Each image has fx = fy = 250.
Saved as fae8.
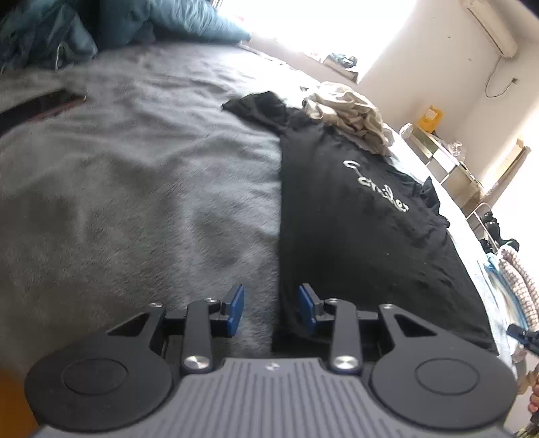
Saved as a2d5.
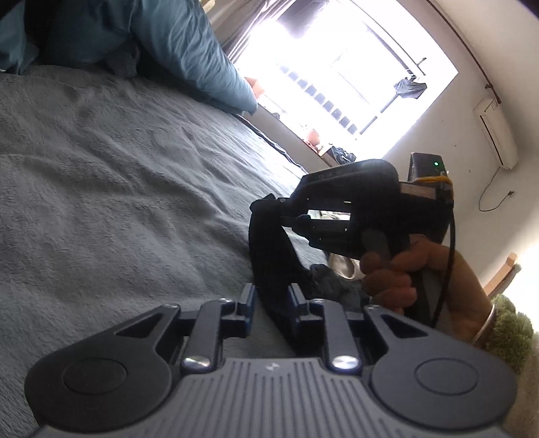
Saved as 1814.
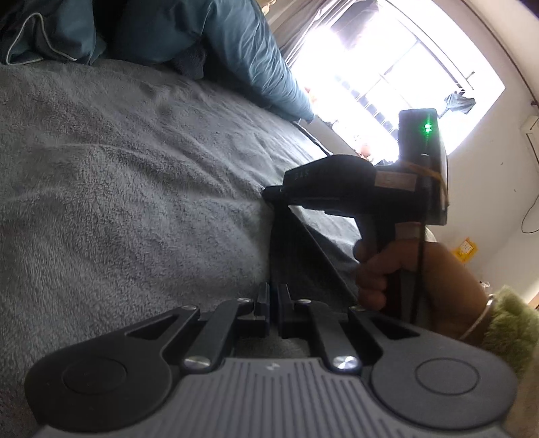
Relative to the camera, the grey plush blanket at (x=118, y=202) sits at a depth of one hundred twenty-seven millimetres.
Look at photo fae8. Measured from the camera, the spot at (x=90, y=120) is two hundred thirty-one millimetres away.
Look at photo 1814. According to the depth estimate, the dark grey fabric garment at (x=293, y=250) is two hundred thirty-five millimetres from the camera.
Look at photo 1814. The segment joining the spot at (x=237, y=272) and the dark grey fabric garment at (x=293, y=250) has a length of eighty-three millimetres.
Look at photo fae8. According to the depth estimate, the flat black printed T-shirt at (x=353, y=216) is three hundred thirty-nine millimetres from the camera.
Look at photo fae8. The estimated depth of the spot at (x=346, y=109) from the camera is six hundred eighty-eight millimetres.
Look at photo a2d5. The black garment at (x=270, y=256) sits two hundred fifty-seven millimetres from the camera.
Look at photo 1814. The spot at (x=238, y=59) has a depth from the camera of four hundred forty-one millimetres.
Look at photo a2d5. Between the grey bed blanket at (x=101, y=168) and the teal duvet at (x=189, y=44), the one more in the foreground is the grey bed blanket.
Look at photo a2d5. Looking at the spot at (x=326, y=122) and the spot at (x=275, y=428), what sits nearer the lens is the spot at (x=275, y=428).
